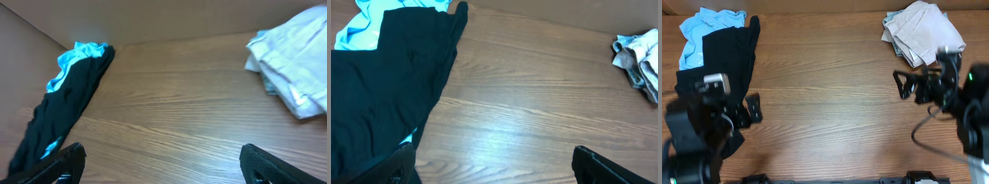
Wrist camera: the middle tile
Can you see if the black garment located at (x=387, y=76) is left of the fingertips? -> Yes.
How far must you still advance to be level with the black garment located at (x=387, y=76) (mm)? Roughly is fine. Use a full sentence. -> The approach depth from the fingertips to the black garment located at (x=387, y=76) is about 305 mm.
